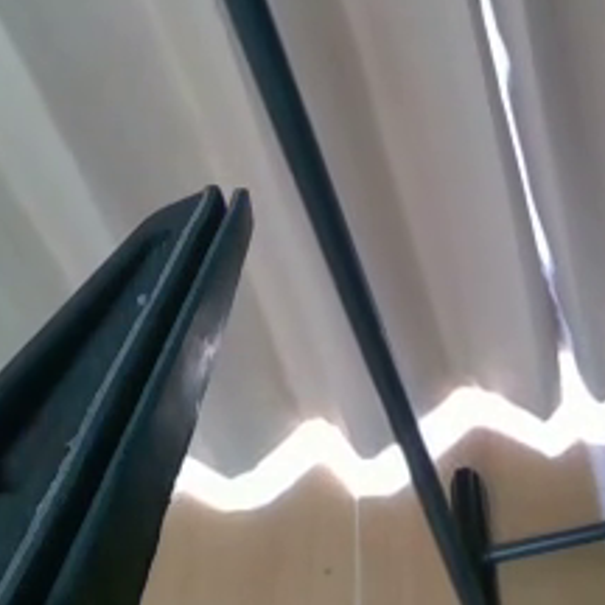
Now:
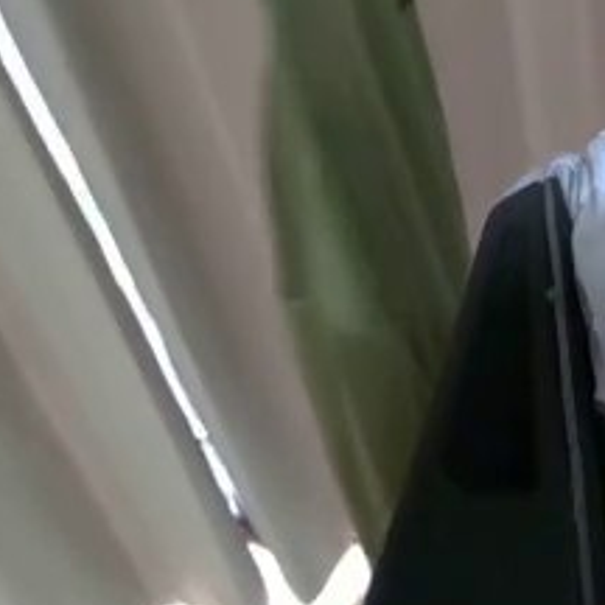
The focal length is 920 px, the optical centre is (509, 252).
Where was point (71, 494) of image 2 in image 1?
[406, 233]
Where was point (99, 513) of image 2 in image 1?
[427, 261]
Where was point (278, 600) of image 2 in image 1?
[572, 394]
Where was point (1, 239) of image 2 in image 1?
out of view
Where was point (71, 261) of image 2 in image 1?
out of view
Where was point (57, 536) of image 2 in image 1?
[388, 275]
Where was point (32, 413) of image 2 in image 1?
[385, 136]
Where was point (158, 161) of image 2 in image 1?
out of view
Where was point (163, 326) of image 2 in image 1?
[516, 57]
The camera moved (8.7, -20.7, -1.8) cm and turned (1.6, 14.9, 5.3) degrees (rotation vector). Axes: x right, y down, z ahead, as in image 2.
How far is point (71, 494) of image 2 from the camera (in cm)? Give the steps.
In image 1: (406, 233)
Lens distortion: small
Corrected for the turn = (406, 233) rotated by (-1.6, -14.9, -5.3) degrees = (151, 280)
Disparity in y = 280 - 494 = -214 px
Pixels from centre = 280 - 252 = 28 px
Depth = (focal length * move down - pixels from centre * move ahead) / disparity = (920 * (-20.7) - 28 * (-1.8)) / (-214) = (-19044 - (-50.4)) / (-214) = -18993.6 / (-214) = 88.8 cm
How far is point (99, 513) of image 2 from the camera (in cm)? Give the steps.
In image 1: (427, 261)
Lens distortion: small
Corrected for the turn = (427, 261) rotated by (-1.6, -14.9, -5.3) degrees = (177, 308)
Disparity in y = 308 - 513 = -205 px
Pixels from centre = 308 - 252 = 56 px
Depth = (focal length * move down - pixels from centre * move ahead) / disparity = (920 * (-20.7) - 56 * (-1.8)) / (-205) = (-19044 - (-100.8)) / (-205) = -18943.2 / (-205) = 92.4 cm
